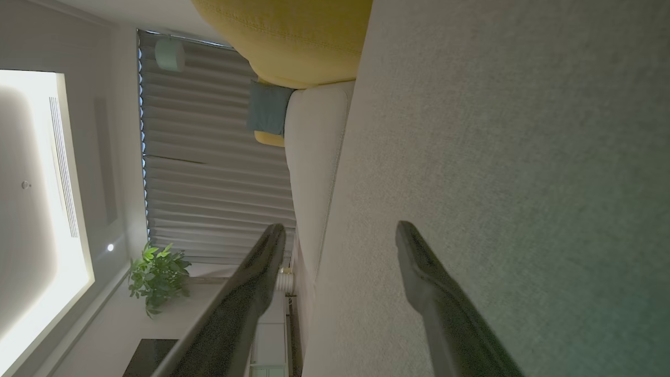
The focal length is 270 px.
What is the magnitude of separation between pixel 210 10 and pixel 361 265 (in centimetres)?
50.3

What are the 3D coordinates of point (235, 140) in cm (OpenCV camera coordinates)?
(-130.2, -62.9, 365.7)

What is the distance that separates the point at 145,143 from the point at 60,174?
109.0 cm

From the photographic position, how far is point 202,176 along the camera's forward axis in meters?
3.73

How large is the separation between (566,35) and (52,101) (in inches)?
137.16

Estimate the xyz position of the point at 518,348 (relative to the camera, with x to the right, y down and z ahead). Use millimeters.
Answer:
(77, 67, 107)

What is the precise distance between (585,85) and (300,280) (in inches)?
126.74

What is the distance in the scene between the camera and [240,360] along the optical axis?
64mm

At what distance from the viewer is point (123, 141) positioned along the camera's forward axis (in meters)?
3.40

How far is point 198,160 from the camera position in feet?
12.00

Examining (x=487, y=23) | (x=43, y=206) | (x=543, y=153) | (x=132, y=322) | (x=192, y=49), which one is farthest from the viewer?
(x=192, y=49)

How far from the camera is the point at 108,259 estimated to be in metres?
3.40

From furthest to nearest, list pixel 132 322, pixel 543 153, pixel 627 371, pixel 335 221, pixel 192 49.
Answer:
pixel 192 49
pixel 132 322
pixel 335 221
pixel 543 153
pixel 627 371

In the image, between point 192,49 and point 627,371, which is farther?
point 192,49

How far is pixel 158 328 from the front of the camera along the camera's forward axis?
9.349 ft

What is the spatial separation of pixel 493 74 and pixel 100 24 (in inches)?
155.66

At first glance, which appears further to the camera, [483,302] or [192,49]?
[192,49]

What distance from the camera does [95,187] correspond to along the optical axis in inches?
121.20

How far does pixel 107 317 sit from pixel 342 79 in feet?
12.22

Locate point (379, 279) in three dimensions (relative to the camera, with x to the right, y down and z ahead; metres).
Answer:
(0.037, 0.075, 0.221)

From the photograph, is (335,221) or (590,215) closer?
(590,215)

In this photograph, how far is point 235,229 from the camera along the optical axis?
13.271 feet

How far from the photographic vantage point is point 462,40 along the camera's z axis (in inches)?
6.37
